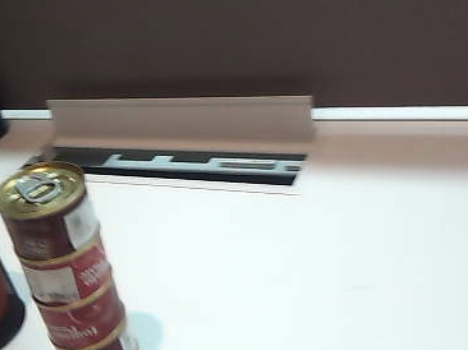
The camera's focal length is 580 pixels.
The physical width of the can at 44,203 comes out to 0.048 m.
